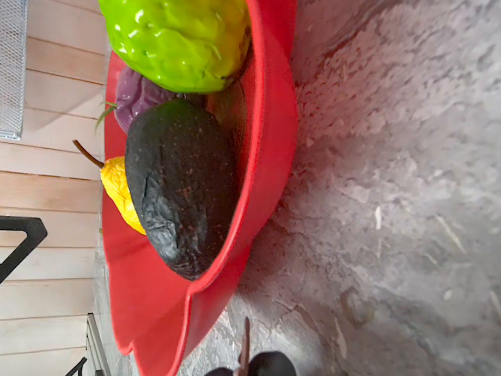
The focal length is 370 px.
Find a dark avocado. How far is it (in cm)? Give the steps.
Pixel: (182, 179)
Edges: (134, 205), (236, 173)
Size in pixels = sqrt((236 - 134)**2 + (205 - 173)**2) = 107 px
Physical size ~ 5.1 cm
Distance = focal length * physical size / size in pixels = 370 * 5.1 / 107 = 17.6 cm
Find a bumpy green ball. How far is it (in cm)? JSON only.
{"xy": [175, 11], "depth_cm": 15.2}
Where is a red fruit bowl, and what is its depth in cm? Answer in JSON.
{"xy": [167, 310], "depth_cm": 20.7}
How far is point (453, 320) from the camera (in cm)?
9.4
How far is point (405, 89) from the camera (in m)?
0.108
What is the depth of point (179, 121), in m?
0.176
